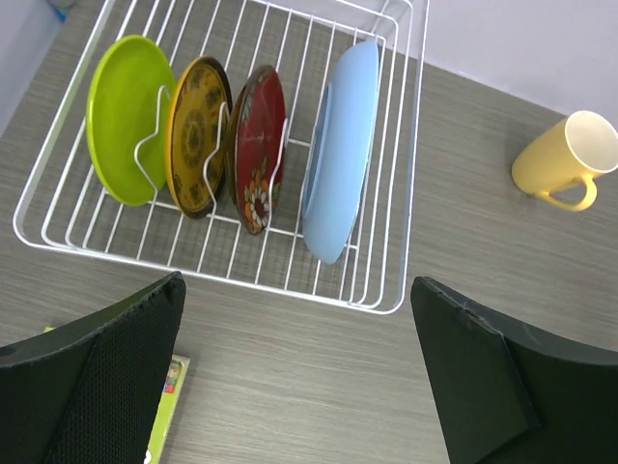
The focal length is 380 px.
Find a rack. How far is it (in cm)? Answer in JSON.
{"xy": [65, 210], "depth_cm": 38.4}
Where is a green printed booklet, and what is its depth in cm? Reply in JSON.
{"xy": [177, 372], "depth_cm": 35.4}
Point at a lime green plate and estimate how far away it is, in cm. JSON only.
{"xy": [131, 72], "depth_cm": 33.1}
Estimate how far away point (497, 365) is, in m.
0.084
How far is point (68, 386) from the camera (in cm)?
7.3
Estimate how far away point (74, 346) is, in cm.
7.6
